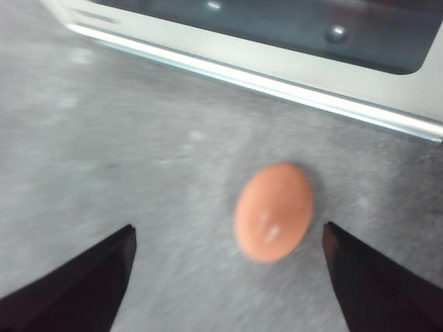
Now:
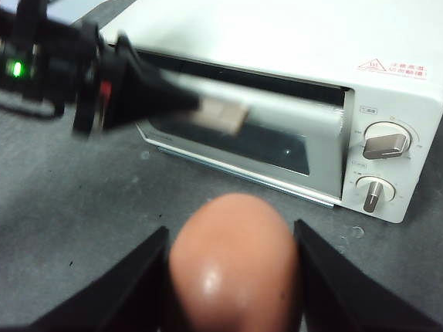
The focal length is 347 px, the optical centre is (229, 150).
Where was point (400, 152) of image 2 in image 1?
out of view
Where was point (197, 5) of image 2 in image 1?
out of view
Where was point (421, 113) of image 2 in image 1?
out of view
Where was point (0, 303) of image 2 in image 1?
out of view
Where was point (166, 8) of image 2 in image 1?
out of view
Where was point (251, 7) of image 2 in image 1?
out of view
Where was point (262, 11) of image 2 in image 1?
out of view
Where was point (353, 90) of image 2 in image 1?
out of view
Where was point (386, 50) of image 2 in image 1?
out of view
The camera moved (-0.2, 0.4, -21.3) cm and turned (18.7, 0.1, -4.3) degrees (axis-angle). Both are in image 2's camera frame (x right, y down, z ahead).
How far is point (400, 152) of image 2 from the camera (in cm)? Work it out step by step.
Match in image 1: out of view, so can't triangulate
Depth by eye ≈ 27.6 cm
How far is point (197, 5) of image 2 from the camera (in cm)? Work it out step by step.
Match in image 1: out of view, so can't triangulate
Depth by eye ≈ 39.5 cm
